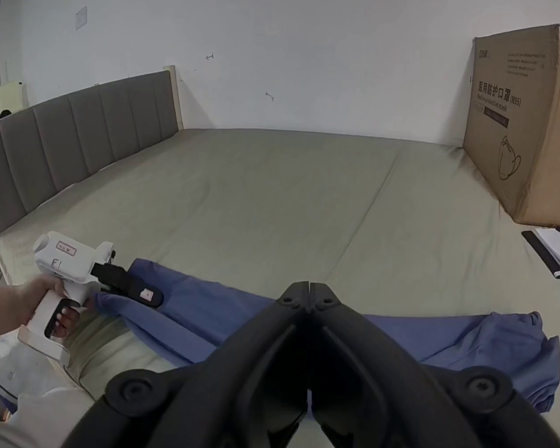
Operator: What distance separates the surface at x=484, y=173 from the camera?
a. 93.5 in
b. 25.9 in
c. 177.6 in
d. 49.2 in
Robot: b. 25.9 in
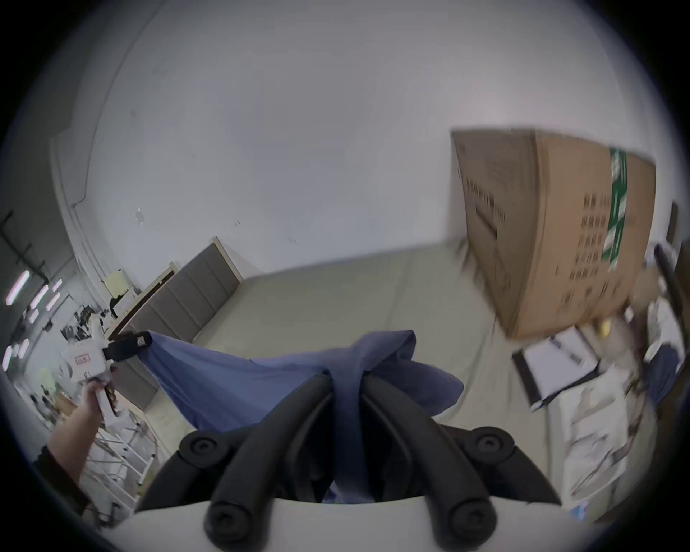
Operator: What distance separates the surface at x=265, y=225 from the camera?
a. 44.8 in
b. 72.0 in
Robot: a. 44.8 in
